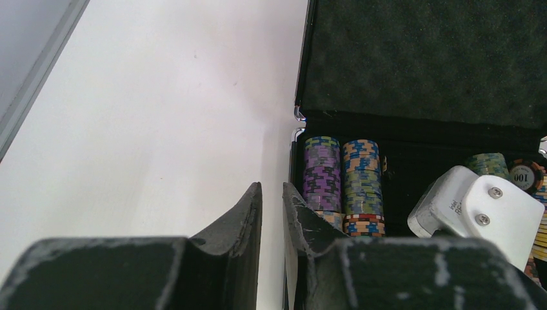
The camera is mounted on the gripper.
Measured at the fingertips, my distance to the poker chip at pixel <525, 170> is 11.8 inches.
